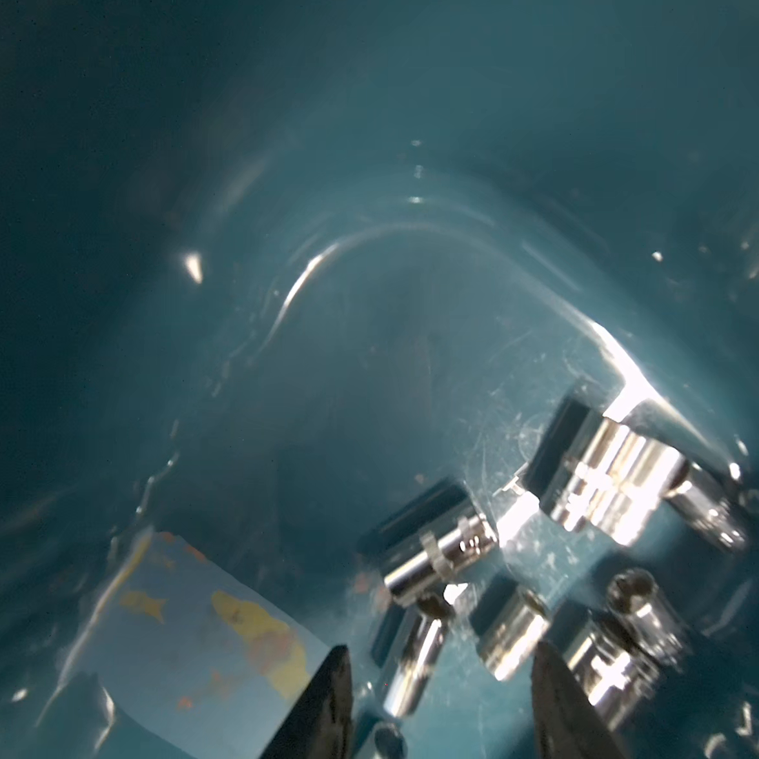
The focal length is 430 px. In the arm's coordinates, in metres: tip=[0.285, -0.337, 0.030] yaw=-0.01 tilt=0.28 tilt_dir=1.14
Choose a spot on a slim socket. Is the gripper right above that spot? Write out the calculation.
Slim socket: pixel (415, 655)
Going straight down, the gripper lands at: (438, 590)
Error right in the picture ~ -0.006 m
Error up in the picture ~ -0.019 m
Picture right, in the arm's axes = (cos(yaw), sin(yaw)) = (cos(-0.01), sin(-0.01)) = (1.000, -0.010)
Picture up, in the arm's axes = (-sin(yaw), cos(yaw)) = (0.010, 1.000)
Move = error right * picture right + error up * picture up = -0.006 * (1.000, -0.010) + (-0.019) * (0.010, 1.000) = (-0.006, -0.019) m
Target = tip + move = (0.285, -0.337) + (-0.006, -0.019) = (0.279, -0.356) m
Distance to move = sqrt((-0.006)**2 + (-0.019)**2) = 0.01992 m
Lined up (within 0.02 m)? 0.01992 < 0.02, so yes
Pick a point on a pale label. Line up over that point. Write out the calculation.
Pale label: pixel (207, 628)
Going straight down, the gripper lands at: (438, 590)
Error right in the picture ~ -0.056 m
Error up in the picture ~ -0.007 m
Picture right, in the arm's axes = (cos(yaw), sin(yaw)) = (cos(-0.01), sin(-0.01)) = (1.000, -0.010)
Picture up, in the arm's axes = (-sin(yaw), cos(yaw)) = (0.010, 1.000)
Move = error right * picture right + error up * picture up = -0.056 * (1.000, -0.010) + (-0.007) * (0.010, 1.000) = (-0.056, -0.006) m
Target = tip + move = (0.285, -0.337) + (-0.056, -0.006) = (0.229, -0.343) m
Distance to move = sqrt((-0.056)**2 + (-0.006)**2) = 0.056 m
Lined up before moving (within 0.02 m)? 0.056 >= 0.02, so no
